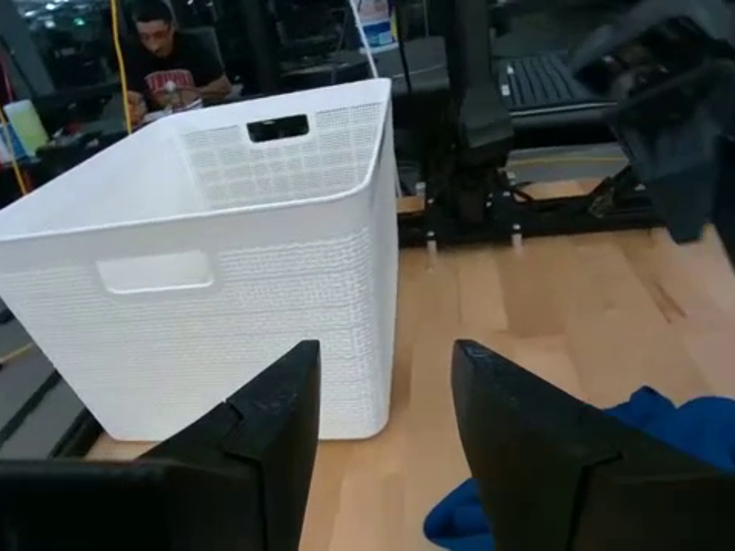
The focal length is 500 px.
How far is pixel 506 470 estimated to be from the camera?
81 millimetres

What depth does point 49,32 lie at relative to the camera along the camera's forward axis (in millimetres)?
3120

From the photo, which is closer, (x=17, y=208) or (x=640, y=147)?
(x=640, y=147)

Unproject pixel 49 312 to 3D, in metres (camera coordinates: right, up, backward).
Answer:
(-0.231, -0.027, -0.341)

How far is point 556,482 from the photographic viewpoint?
0.066 m

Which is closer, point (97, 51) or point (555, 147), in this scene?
point (555, 147)

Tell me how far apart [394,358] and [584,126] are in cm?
59.0

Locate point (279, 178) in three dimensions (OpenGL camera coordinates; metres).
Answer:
(-0.116, 0.127, -0.641)

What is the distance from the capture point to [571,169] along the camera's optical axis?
80.9 cm

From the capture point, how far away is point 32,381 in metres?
1.928

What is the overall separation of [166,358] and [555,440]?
34.3cm

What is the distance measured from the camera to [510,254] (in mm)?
623

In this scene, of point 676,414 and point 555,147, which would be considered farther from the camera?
point 555,147

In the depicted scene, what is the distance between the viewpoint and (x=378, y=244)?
1.153 ft

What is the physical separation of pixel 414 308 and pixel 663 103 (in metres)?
0.333

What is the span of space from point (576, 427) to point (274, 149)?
60.3 cm

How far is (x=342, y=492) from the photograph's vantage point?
14.30 inches
